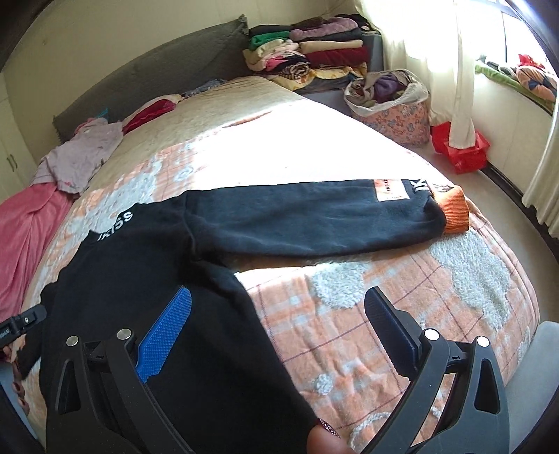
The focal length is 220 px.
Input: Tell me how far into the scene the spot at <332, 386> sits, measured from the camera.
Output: Roughly 131 millimetres from the viewpoint.
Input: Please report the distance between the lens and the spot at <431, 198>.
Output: I'd estimate 212 millimetres.
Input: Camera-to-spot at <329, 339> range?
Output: Its depth is about 158 millimetres.
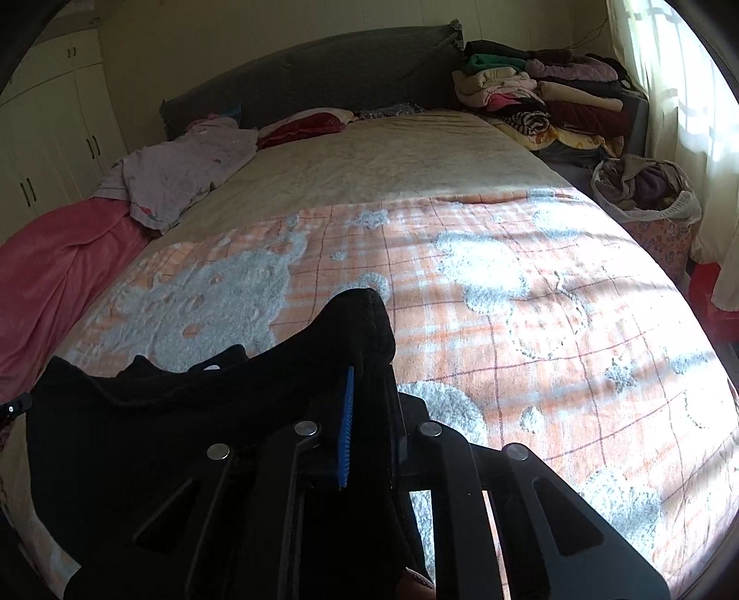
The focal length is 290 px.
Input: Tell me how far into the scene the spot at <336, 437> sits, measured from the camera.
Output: Roughly 71 millimetres from the viewpoint.
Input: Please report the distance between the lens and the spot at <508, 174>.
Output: I'd estimate 470 millimetres.
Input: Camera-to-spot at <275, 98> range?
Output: Its depth is about 1380 millimetres.
